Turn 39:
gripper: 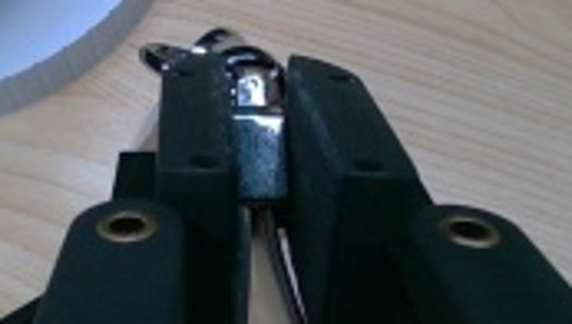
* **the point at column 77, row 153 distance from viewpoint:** 210mm
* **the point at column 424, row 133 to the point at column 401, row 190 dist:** 146mm
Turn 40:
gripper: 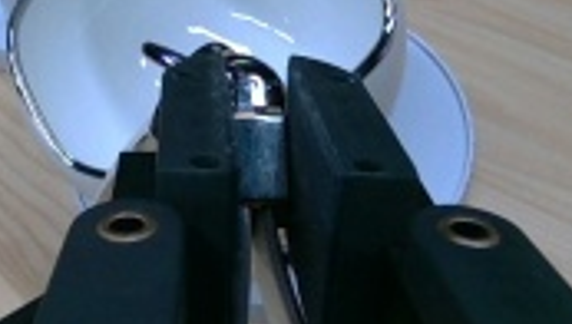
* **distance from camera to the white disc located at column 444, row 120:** 303mm
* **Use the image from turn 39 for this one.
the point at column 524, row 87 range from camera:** 233mm
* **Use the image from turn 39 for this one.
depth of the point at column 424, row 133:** 222mm
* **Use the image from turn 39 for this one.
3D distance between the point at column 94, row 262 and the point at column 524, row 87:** 192mm
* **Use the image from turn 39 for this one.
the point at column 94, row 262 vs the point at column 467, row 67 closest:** the point at column 94, row 262
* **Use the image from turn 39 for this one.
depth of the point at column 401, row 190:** 79mm
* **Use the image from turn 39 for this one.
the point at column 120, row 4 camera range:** 225mm
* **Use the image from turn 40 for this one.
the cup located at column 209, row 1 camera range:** 299mm
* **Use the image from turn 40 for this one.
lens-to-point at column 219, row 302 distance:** 82mm
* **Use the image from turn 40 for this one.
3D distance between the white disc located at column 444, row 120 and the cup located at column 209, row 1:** 109mm
